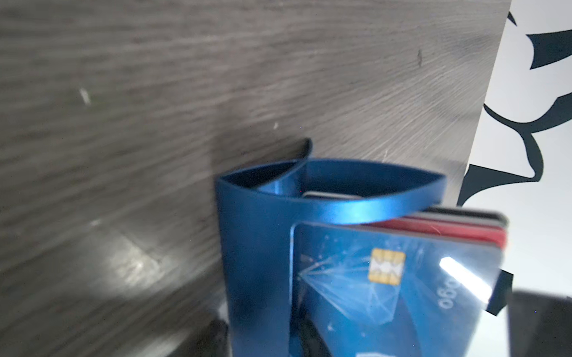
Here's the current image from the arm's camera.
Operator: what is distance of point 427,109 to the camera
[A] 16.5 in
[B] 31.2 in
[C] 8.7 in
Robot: C
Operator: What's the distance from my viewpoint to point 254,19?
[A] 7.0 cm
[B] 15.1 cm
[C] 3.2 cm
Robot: A
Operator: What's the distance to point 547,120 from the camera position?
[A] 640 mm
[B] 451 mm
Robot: B
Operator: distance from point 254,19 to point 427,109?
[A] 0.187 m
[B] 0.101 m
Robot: A
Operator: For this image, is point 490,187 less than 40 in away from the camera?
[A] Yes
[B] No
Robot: A
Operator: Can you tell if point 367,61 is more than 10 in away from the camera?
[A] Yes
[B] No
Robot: B
